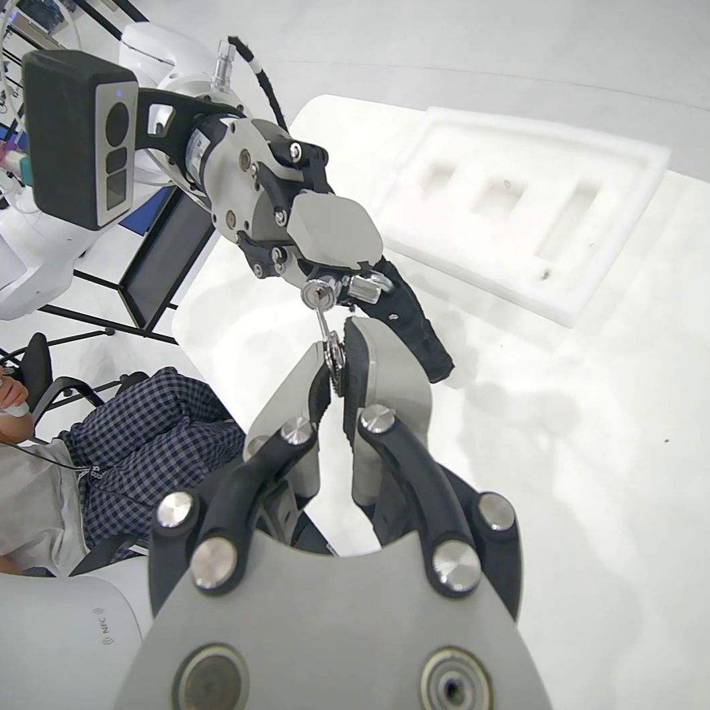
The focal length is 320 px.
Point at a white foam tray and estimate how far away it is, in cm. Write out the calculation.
Pixel: (528, 210)
Endpoints: (476, 285), (547, 122)
Span in pixels = sqrt((547 - 476)**2 + (285 - 122)**2) = 178 px
Actual span ~ 21.6 cm
Depth = focal length * actual span / span in pixels = 320 * 21.6 / 178 = 38.8 cm
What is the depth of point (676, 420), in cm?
28.4
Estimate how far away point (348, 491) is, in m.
0.43
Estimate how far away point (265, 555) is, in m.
0.06
